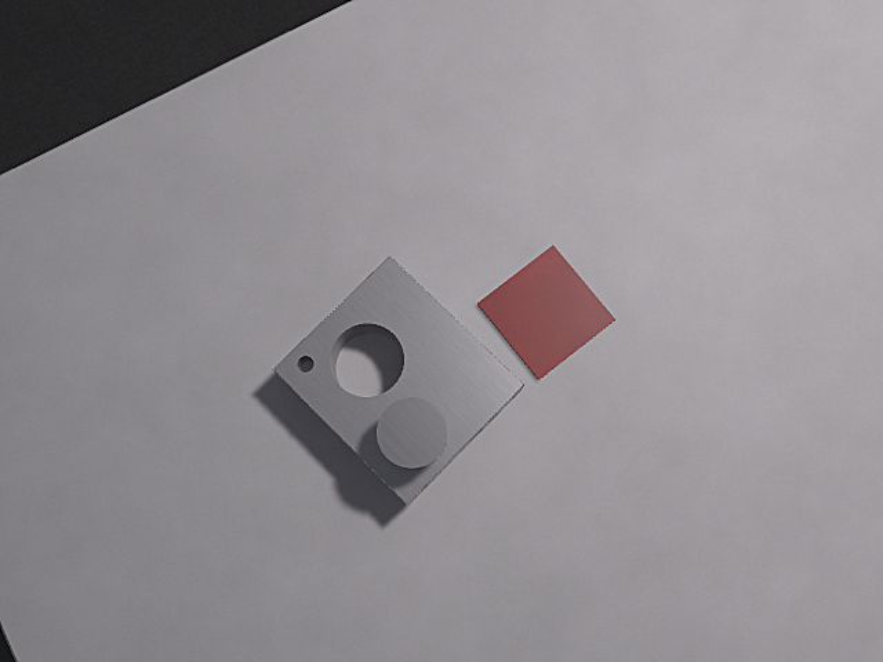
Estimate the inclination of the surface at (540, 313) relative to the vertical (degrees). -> 90
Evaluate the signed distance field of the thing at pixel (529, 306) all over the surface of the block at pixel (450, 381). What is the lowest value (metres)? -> 0.013
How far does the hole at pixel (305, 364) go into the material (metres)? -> 0.015
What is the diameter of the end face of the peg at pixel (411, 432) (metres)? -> 0.039
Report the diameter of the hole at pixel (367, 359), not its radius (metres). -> 0.043
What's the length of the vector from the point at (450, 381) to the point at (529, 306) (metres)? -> 0.075
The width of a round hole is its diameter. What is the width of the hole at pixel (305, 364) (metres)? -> 0.010
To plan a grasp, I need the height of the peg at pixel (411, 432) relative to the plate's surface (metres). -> 0.023
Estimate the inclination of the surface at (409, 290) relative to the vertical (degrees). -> 90
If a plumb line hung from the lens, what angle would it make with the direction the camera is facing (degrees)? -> 11
